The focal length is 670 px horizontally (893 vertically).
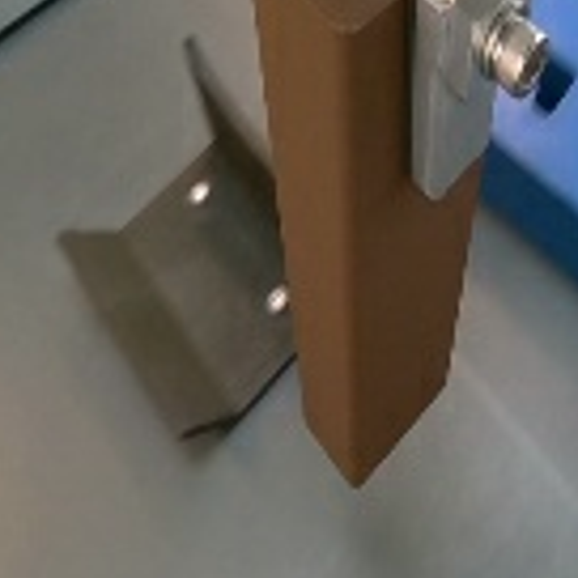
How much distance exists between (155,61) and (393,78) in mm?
369

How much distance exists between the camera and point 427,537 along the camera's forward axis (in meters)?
0.326

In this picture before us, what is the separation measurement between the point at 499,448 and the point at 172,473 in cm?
17.0

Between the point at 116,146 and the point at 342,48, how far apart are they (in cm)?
35.2

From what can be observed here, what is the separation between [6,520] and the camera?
366 mm

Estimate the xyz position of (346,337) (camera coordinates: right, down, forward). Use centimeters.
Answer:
(1.5, 1.0, 17.4)

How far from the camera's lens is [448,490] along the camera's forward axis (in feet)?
1.088

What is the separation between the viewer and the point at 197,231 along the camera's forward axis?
1.321 feet

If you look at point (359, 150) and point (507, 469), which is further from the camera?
point (507, 469)

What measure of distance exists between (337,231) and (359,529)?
0.210m

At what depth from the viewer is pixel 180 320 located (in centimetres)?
38.3

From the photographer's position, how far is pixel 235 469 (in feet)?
1.165

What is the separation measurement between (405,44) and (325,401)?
0.358 feet

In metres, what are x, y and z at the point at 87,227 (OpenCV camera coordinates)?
(-0.122, -0.029, 0.425)

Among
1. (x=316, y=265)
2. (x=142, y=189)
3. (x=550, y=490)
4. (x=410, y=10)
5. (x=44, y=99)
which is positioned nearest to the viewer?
(x=410, y=10)

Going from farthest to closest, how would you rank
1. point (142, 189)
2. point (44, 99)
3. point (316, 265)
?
point (44, 99) > point (142, 189) > point (316, 265)

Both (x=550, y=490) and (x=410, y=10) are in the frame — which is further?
(x=550, y=490)

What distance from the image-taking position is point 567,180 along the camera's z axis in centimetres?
32.6

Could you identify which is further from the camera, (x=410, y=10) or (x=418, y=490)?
(x=418, y=490)

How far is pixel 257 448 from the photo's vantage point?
14.06 inches

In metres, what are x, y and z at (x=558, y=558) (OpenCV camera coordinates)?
(0.130, 0.098, 0.311)

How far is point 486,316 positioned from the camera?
1.186 ft

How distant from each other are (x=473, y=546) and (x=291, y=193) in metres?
0.216
